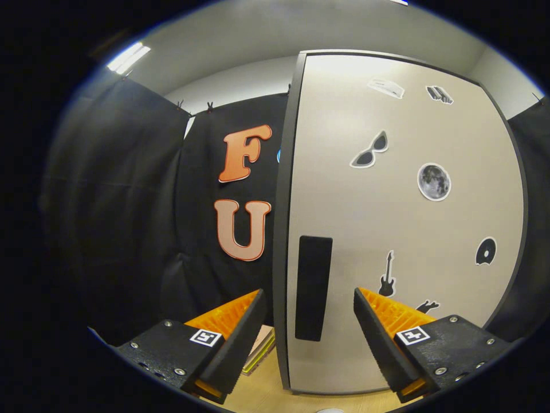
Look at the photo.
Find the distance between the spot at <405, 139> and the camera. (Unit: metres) approximately 0.152m
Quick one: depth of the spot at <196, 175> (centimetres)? approximately 100.5cm
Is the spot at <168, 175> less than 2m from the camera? yes
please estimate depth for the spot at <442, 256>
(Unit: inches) approximately 5.1in
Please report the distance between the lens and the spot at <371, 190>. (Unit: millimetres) approximately 162mm
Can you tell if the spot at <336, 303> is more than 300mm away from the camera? no
